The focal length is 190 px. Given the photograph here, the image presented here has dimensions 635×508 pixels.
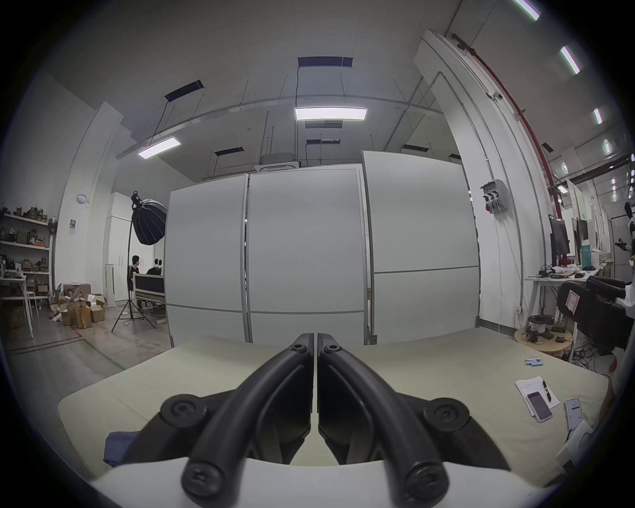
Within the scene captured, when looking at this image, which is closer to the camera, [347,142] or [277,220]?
[277,220]

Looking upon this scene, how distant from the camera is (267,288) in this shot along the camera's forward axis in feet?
4.876

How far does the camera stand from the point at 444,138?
5119 mm

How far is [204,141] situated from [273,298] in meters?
7.021

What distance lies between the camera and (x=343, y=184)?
1534 millimetres

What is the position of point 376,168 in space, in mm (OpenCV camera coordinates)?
(533, -783, 1530)

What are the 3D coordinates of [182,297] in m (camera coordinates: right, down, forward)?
(-1.320, 0.414, 1.495)

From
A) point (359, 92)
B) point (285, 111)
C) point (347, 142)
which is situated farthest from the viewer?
point (347, 142)

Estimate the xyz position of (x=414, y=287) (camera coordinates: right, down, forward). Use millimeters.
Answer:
(813, 276, 1433)

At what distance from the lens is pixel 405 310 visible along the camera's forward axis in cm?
141.8

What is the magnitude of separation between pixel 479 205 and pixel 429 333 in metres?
1.968

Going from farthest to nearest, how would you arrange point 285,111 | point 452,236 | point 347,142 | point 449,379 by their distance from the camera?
1. point 347,142
2. point 285,111
3. point 452,236
4. point 449,379

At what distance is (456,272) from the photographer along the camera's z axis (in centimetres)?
143.5

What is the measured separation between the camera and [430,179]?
1.511m

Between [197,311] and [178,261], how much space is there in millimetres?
525

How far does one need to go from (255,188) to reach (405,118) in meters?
5.750

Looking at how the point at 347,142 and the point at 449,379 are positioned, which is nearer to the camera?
the point at 449,379

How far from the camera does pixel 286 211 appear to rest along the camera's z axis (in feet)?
5.036

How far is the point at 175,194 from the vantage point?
158.7 cm

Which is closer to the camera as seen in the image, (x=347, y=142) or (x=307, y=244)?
(x=307, y=244)

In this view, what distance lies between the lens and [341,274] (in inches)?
58.01

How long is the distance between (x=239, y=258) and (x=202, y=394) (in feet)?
3.766

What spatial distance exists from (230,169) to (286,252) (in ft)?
26.135
